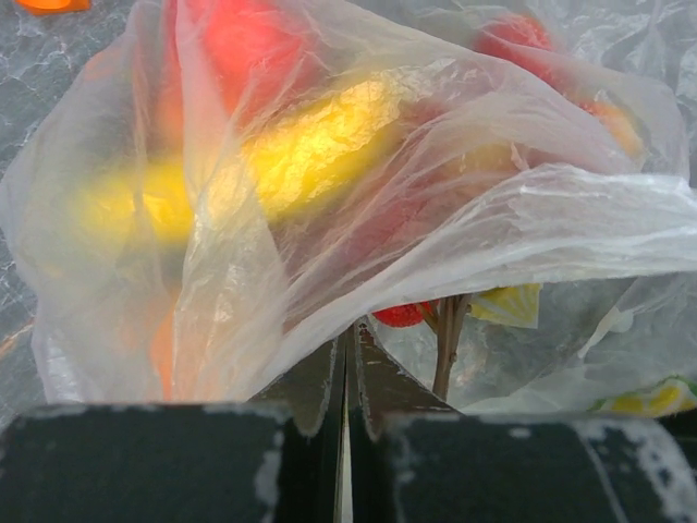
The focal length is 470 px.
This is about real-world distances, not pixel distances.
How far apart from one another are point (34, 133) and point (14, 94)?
0.083 ft

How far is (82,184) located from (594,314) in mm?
280

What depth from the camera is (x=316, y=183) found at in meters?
0.193

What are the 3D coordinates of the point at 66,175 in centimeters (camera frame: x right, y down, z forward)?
(-14.2, -4.3, 23.8)

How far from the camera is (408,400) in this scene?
0.081 m

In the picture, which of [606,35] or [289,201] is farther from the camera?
[606,35]

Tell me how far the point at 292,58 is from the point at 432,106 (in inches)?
2.47

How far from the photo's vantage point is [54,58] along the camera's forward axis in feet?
0.856

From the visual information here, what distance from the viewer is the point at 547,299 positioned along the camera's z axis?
26.3 centimetres

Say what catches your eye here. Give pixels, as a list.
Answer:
- plastic bag (560, 218)

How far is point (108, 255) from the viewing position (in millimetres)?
231

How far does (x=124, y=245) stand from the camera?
229 mm

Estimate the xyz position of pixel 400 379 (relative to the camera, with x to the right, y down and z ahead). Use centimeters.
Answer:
(1.0, 2.3, 9.2)

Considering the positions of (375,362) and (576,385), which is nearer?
(375,362)

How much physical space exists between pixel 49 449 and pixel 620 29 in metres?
0.311

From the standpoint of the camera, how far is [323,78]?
0.195 metres

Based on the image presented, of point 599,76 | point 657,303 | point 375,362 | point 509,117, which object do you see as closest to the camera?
point 375,362

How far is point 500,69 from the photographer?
0.615 ft
